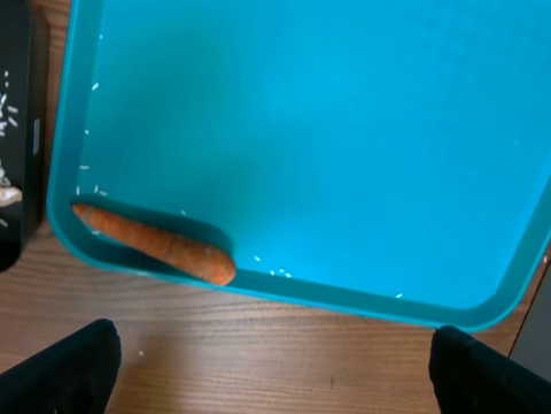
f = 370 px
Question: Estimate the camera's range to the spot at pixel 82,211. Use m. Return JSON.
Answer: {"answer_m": 0.268}

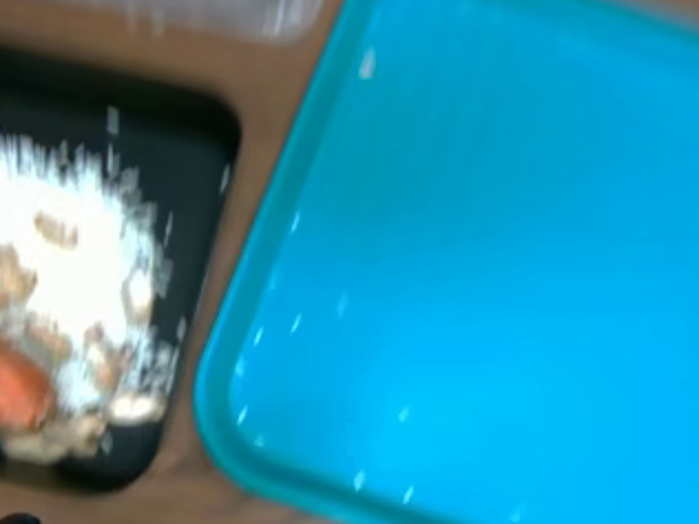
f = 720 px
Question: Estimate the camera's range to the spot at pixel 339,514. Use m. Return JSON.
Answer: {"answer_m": 0.309}

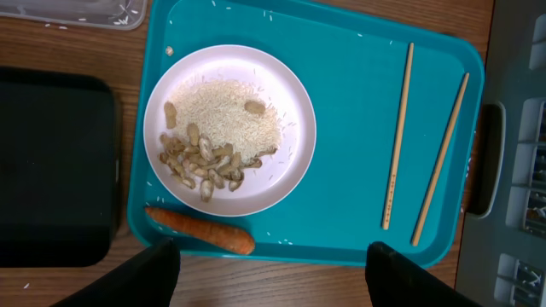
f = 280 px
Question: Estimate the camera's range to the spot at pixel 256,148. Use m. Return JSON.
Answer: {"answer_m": 0.315}

